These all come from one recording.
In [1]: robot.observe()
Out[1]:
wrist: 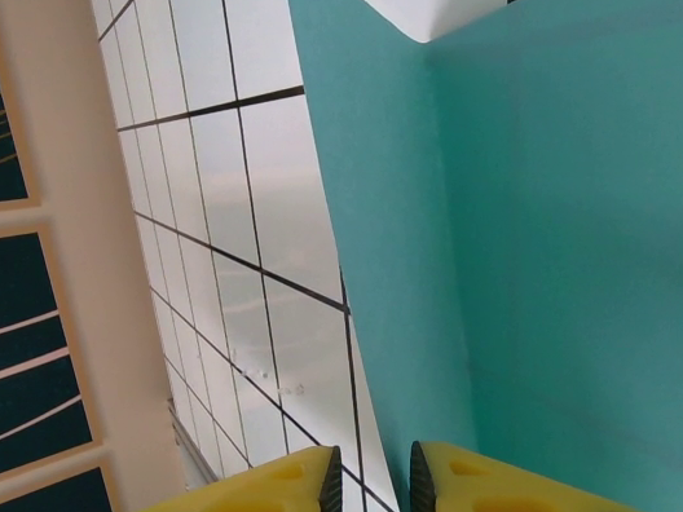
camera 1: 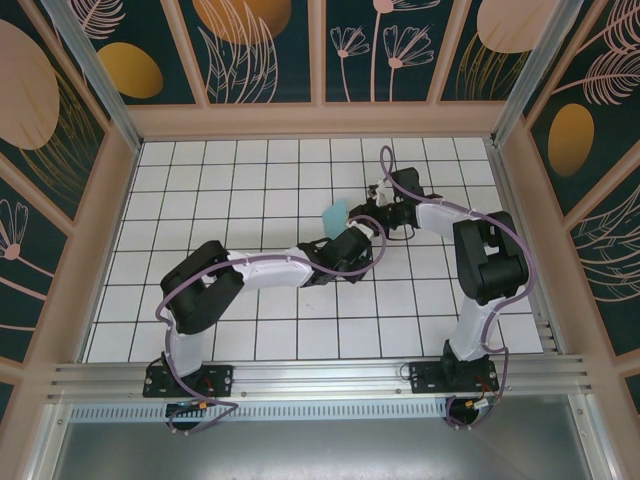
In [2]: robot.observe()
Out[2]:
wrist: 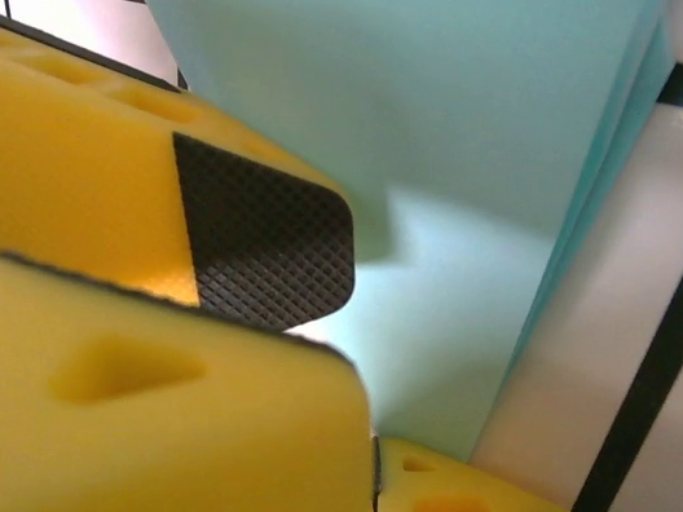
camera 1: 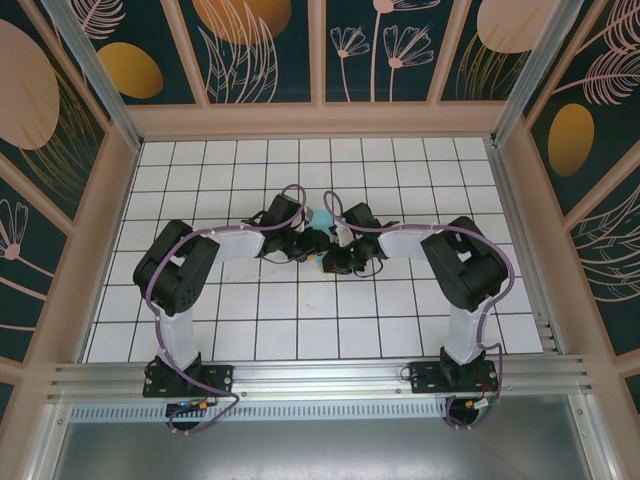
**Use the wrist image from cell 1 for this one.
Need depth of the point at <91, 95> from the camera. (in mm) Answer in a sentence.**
It's about 658 millimeters away.

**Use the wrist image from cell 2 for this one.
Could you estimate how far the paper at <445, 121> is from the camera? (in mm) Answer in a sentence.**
It's about 63 millimeters away.

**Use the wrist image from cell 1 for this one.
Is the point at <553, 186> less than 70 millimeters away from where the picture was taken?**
No.

